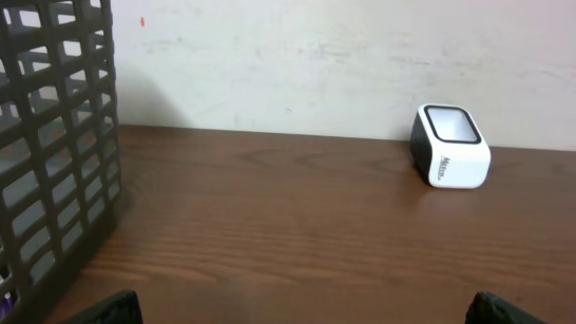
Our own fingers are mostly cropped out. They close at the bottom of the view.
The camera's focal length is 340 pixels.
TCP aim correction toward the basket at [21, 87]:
Left 16.1 centimeters, up 3.9 centimeters.
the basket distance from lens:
19.5 centimeters.
